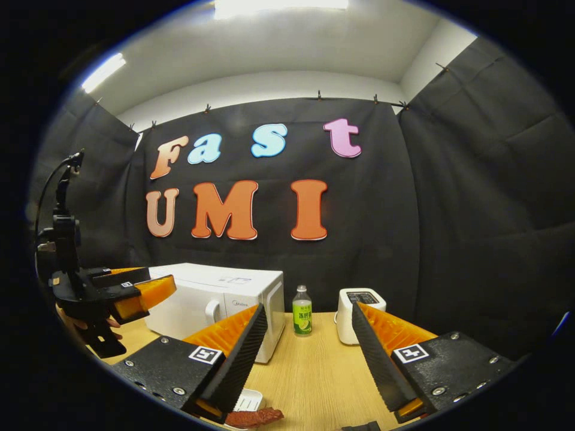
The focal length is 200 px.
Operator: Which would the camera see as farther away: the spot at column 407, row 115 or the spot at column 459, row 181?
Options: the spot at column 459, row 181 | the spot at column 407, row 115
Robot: the spot at column 407, row 115
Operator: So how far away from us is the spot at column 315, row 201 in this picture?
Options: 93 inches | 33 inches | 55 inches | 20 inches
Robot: 33 inches
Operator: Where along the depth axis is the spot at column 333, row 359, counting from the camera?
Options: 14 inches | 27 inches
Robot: 14 inches
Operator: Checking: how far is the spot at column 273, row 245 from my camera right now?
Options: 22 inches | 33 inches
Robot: 33 inches
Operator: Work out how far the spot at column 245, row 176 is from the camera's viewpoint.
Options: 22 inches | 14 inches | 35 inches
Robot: 35 inches
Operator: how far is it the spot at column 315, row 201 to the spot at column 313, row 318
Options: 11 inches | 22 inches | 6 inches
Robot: 22 inches
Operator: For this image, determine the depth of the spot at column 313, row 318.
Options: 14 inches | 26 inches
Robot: 26 inches
